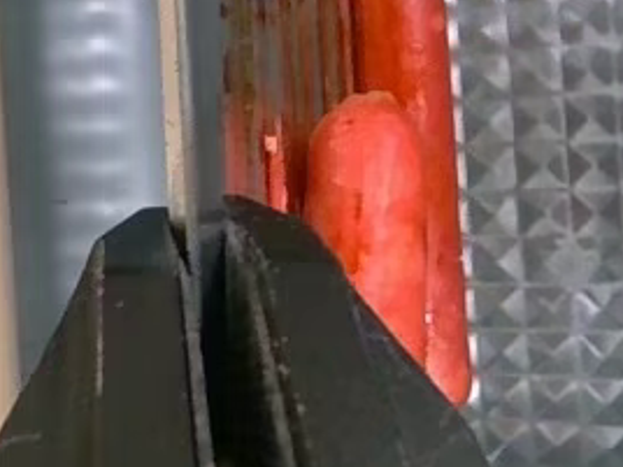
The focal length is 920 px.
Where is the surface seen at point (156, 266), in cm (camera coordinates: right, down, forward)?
(-1.3, 0.3, 7.7)

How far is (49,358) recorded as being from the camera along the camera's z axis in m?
0.070

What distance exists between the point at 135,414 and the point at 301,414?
12mm

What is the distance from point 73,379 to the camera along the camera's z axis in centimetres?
6.8

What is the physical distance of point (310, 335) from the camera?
0.073 metres

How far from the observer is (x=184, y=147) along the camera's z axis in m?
0.087

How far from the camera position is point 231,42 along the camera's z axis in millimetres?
104

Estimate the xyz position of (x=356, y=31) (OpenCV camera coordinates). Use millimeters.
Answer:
(8, -39, 179)

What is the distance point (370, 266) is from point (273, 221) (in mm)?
48

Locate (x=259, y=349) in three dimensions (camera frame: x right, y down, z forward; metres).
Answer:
(-0.004, 0.009, 0.074)

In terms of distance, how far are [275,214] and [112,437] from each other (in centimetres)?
3.4

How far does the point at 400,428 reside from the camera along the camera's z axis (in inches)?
2.69

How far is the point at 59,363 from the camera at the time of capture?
70 millimetres

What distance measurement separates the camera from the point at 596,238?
0.378m

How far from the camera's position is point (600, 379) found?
1.251ft
